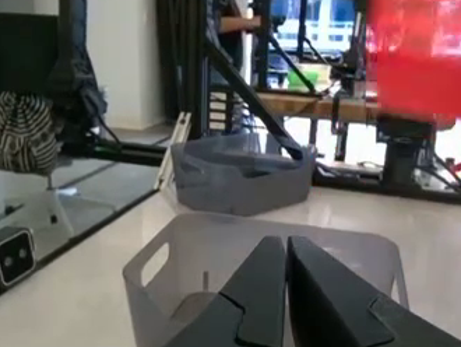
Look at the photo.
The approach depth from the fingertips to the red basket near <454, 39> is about 20 cm.
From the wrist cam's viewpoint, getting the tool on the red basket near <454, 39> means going up.
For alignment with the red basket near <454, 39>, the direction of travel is right.
